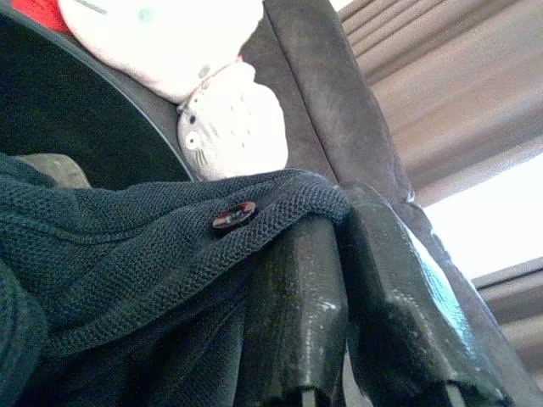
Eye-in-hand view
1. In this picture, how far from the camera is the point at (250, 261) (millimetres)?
~69 mm.
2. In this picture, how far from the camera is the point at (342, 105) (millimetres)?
~943 mm.
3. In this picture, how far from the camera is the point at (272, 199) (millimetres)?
~75 mm.
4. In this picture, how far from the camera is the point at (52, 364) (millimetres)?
~75 mm.
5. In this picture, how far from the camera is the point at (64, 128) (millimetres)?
~271 mm.
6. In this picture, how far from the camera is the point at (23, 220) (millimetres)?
~79 mm.
